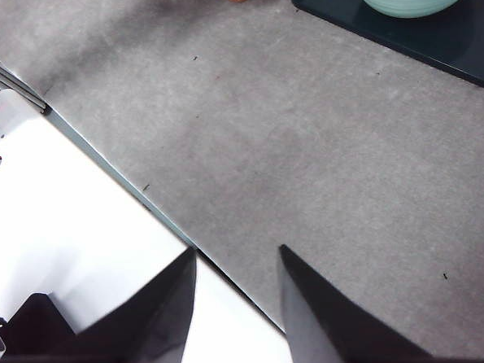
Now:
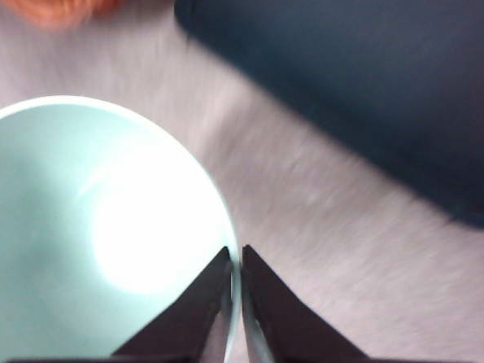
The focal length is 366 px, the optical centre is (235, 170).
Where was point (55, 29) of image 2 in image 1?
[208, 16]
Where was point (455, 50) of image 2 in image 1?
out of view
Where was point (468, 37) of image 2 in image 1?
out of view
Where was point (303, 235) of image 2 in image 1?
[387, 120]
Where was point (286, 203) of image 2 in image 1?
[373, 99]
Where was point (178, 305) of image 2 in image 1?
on the gripper
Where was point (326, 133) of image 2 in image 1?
[403, 49]
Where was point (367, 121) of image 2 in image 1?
[434, 39]
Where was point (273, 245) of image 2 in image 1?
[363, 129]
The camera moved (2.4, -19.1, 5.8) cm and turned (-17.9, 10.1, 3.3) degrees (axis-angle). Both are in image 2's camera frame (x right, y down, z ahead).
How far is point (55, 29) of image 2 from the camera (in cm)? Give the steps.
Same point in image 1: (208, 16)
Lens distortion: small
With the camera's turn undone = (208, 16) rotated by (17.9, -10.1, -3.3) degrees = (112, -150)
Shift in y = -150 - 29 = -179 px
Pixels from centre = -150 - 170 = -320 px
Depth = (focal length * move down - pixels from centre * move ahead) / shift = (366 * (-19.1) - (-320) * 5.8) / (-179) = (-6990.6 - (-1856)) / (-179) = -5134.6 / (-179) = 28.7 cm
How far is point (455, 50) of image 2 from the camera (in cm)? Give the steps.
Same point in image 1: out of view, so can't triangulate
Depth by eye ~ 23.5 cm
